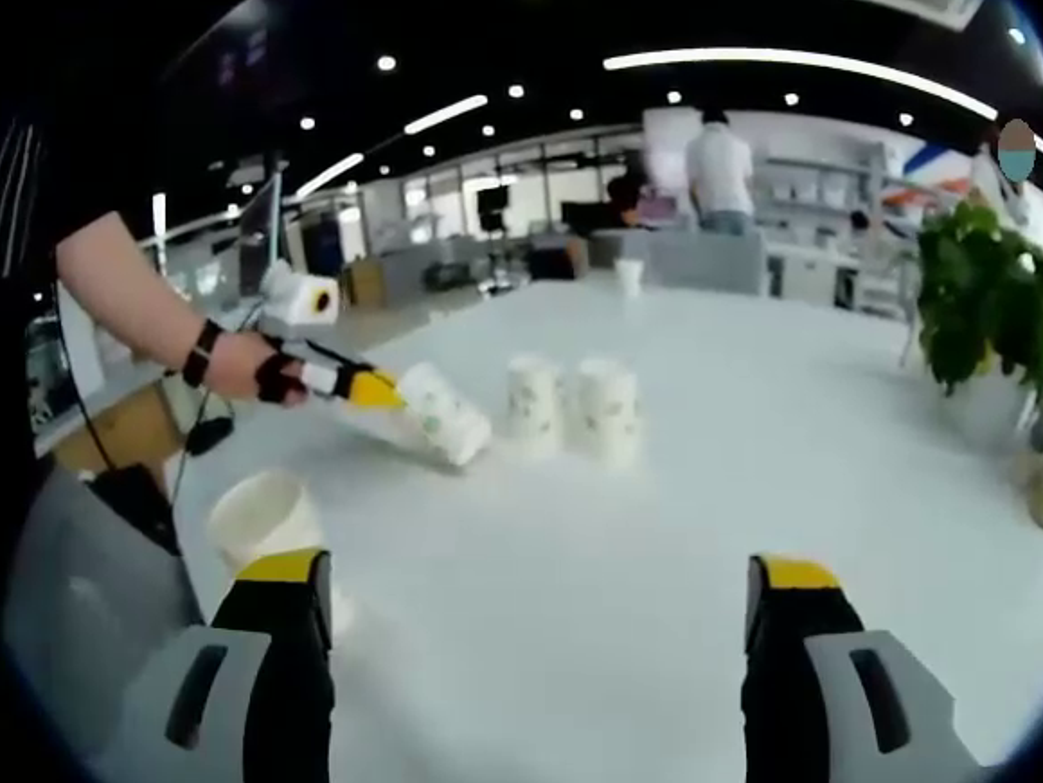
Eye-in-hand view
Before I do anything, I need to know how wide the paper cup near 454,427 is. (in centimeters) 5.1
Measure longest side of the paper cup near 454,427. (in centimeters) 9.9
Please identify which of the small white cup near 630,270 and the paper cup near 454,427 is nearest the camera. paper cup
